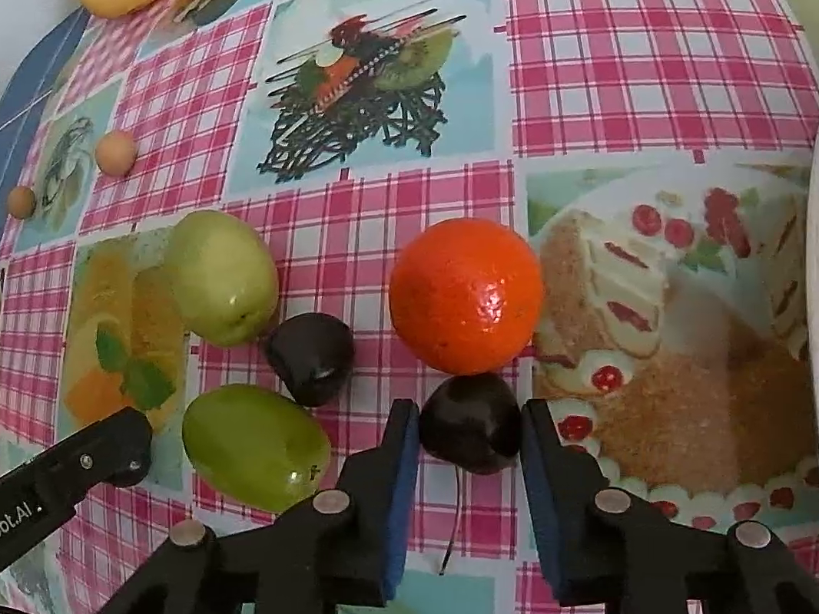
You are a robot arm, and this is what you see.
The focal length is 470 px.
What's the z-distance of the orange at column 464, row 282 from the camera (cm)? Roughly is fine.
I'd estimate 11 centimeters.
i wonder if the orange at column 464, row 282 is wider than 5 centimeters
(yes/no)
no
